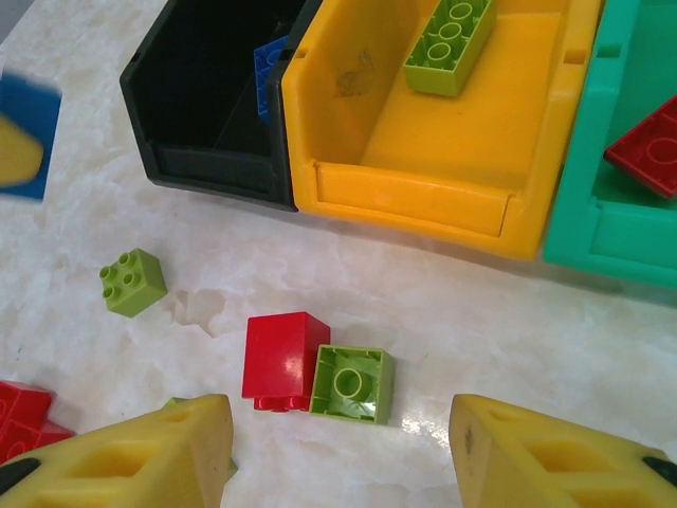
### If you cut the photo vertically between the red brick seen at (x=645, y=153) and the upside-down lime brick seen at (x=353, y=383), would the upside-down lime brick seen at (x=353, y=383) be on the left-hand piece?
yes

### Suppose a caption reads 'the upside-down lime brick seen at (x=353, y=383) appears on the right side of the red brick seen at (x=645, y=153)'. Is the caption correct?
no

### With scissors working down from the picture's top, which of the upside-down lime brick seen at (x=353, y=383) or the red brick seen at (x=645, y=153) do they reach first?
the red brick

